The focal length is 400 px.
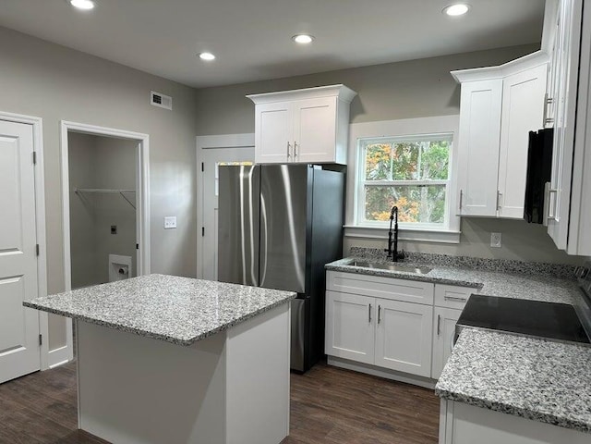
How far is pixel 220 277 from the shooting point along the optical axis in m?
3.75

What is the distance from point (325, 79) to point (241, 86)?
1.02m

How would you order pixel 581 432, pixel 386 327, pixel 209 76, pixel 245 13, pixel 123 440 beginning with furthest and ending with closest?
pixel 209 76 > pixel 386 327 > pixel 245 13 > pixel 123 440 > pixel 581 432

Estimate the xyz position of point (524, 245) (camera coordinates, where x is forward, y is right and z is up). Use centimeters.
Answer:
(321, 182, -19)

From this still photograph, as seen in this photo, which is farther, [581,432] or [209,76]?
[209,76]

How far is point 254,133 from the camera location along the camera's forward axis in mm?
4398

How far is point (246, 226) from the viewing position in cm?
361

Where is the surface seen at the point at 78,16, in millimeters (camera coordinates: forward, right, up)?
(2812, -1504, 1427)

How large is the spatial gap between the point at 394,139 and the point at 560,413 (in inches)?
115

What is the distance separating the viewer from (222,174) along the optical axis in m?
3.72

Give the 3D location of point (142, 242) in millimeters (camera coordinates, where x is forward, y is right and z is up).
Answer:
(4199, -1585, -216)

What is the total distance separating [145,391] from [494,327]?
1.78 metres

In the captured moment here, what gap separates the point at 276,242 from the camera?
3465 millimetres

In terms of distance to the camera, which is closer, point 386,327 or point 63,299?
point 63,299

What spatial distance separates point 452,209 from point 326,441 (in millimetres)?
2106

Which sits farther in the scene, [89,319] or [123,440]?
[123,440]

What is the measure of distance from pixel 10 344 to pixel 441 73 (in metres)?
4.15

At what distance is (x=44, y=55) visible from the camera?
10.7 ft

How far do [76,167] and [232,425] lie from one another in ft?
15.7

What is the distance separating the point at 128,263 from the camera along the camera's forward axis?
17.7 ft

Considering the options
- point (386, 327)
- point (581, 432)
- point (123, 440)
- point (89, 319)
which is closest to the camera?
point (581, 432)

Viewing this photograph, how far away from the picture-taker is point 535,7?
2.55 metres

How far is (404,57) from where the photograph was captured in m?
3.54
